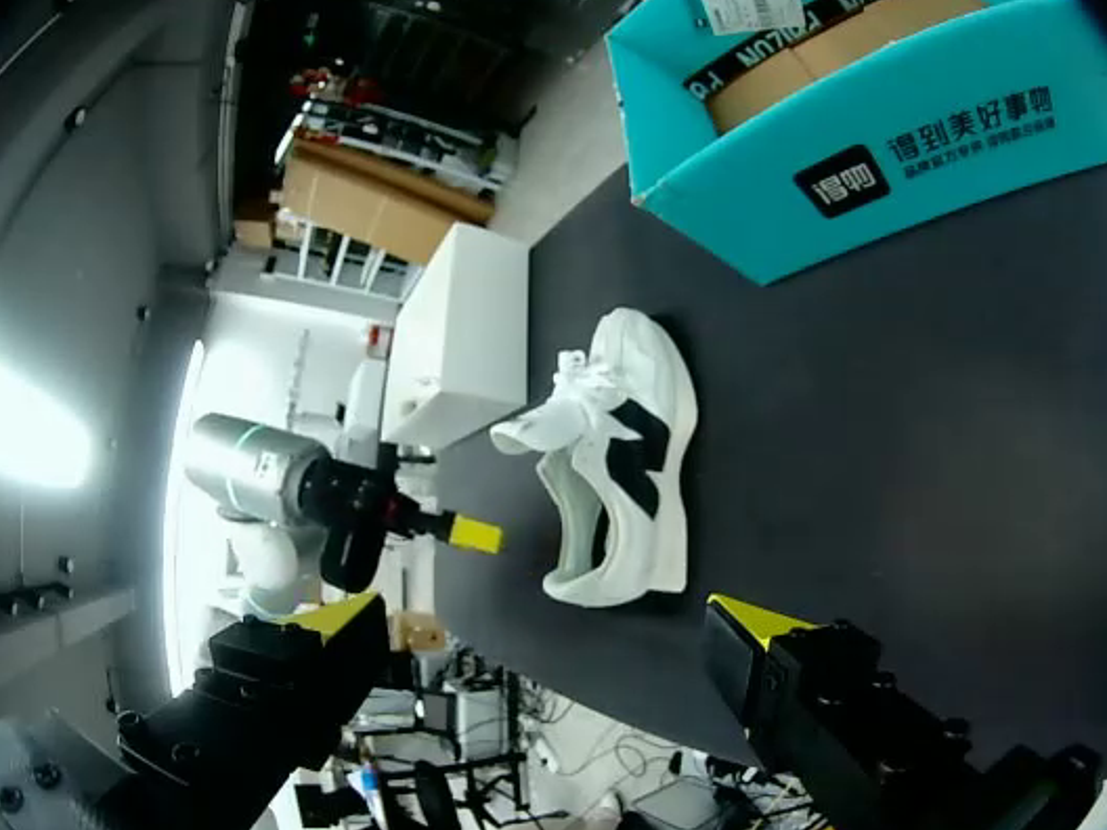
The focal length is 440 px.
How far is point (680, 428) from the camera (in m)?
0.39
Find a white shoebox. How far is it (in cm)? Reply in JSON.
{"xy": [458, 340], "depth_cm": 62.3}
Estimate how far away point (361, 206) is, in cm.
295.9
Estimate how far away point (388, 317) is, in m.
4.89
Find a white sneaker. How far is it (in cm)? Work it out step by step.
Pixel: (613, 432)
Edges: (571, 354), (654, 589)
Span in the image = √((654 - 571)² + (589 - 354)²) = 249 px
True span ≈ 23.2 cm
Distance from the camera = focal length × true span / span in the image = 440 × 23.2 / 249 = 41.0 cm
